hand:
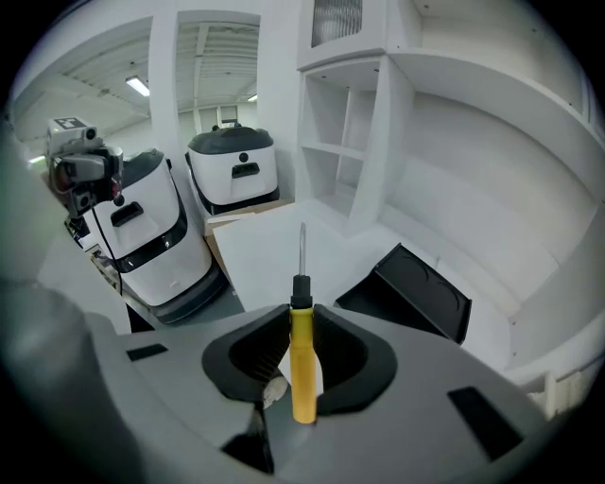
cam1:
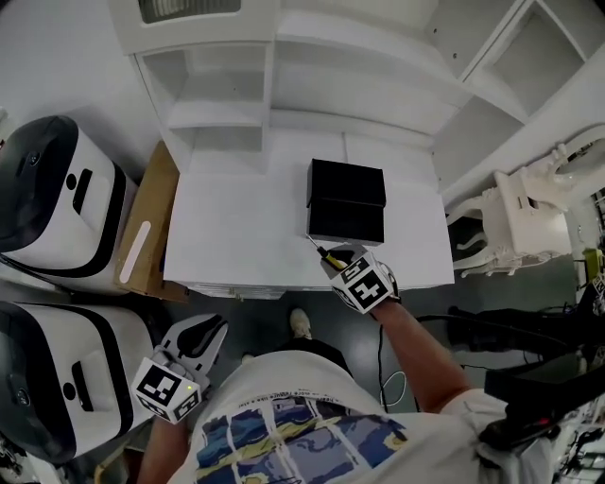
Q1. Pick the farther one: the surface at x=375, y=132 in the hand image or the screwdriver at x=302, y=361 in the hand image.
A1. The surface at x=375, y=132 in the hand image.

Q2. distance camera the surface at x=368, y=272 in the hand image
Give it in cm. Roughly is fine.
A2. 36cm.

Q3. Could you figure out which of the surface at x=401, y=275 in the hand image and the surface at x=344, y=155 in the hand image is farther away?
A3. The surface at x=344, y=155 in the hand image.

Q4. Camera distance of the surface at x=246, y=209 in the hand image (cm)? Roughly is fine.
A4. 70cm.

